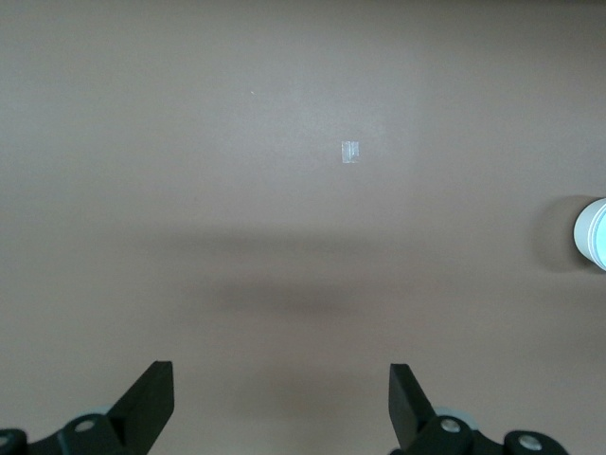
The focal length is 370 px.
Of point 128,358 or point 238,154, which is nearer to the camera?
point 238,154

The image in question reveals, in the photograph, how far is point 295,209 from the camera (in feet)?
1.782

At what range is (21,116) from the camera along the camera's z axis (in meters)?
0.511

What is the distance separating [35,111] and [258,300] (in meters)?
0.415

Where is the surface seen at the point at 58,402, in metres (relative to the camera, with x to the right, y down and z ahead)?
(-0.403, 0.278, 0.592)

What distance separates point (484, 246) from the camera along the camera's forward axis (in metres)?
0.560

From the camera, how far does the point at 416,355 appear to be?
23.21 inches

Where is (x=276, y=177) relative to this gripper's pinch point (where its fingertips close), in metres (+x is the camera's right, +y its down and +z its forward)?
(-0.032, -0.140, 0.370)

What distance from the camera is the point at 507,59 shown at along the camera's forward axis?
511 millimetres

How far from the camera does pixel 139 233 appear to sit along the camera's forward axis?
545 mm

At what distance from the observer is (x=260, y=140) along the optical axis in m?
0.524

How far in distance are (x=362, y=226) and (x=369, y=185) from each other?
6.1 cm

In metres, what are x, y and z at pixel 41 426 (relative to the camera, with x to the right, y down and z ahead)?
(-0.435, 0.319, 0.599)

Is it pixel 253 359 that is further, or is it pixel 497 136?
pixel 253 359

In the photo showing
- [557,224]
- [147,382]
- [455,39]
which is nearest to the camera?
[147,382]

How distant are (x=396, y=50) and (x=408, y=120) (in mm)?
96

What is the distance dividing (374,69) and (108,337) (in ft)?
1.868

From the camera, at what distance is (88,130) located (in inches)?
20.33

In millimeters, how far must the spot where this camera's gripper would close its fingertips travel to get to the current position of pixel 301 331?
425

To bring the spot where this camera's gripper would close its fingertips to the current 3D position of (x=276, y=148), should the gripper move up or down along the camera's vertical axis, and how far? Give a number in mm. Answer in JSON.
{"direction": "up", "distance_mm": 181}

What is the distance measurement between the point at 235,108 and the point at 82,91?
213mm

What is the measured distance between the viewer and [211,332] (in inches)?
22.65

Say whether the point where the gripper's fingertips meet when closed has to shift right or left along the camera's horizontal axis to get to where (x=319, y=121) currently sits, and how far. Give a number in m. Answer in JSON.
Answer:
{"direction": "right", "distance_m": 0.030}

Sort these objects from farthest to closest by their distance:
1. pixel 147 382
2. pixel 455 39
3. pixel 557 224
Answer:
pixel 557 224
pixel 455 39
pixel 147 382

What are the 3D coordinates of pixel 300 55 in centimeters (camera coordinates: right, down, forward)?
(-0.7, -24.3, 50.4)

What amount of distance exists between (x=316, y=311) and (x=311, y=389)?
0.442 ft

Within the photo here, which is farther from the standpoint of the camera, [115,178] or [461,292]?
[461,292]
